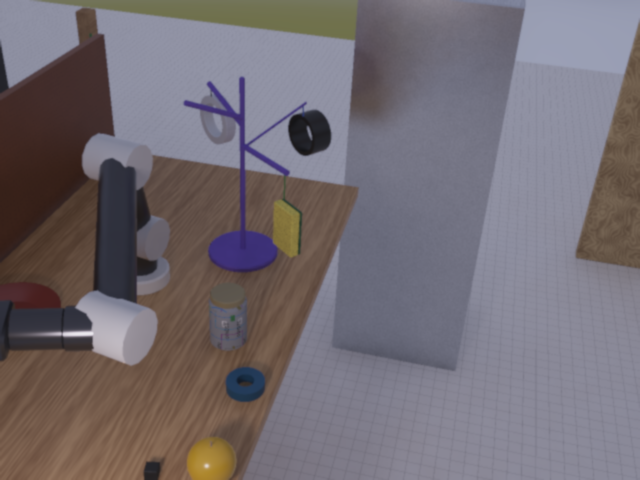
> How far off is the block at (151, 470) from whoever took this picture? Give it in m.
1.20 meters
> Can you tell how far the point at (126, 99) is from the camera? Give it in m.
4.45 meters
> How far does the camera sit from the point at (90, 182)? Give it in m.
2.00 meters
